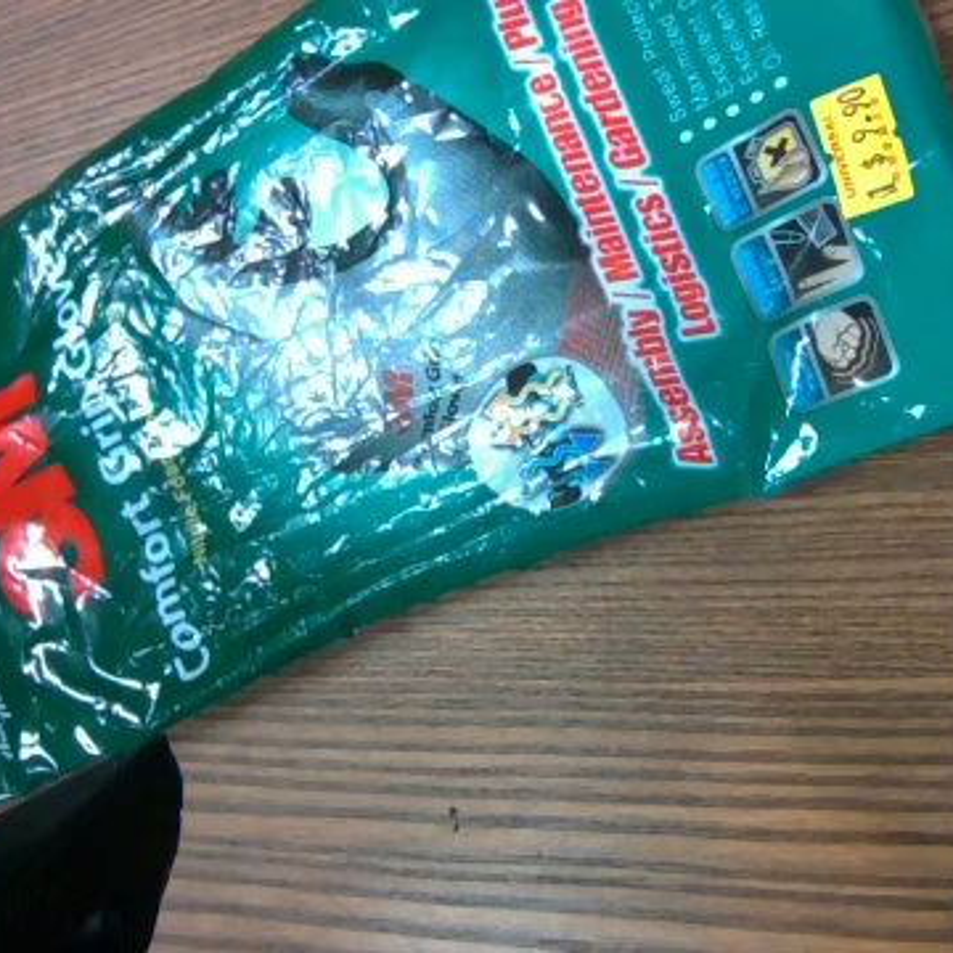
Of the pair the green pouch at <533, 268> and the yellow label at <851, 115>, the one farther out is the green pouch.
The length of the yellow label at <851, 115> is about 0.8 inches.
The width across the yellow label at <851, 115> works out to 0.4 inches.
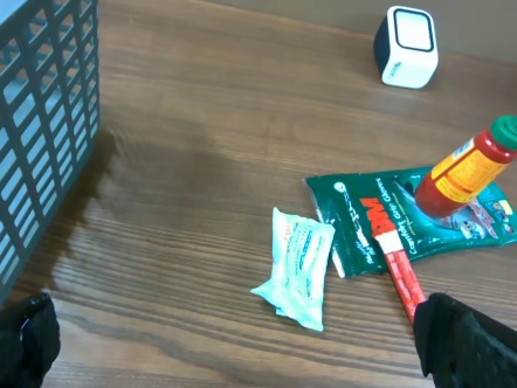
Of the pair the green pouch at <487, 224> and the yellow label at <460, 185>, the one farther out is the green pouch.
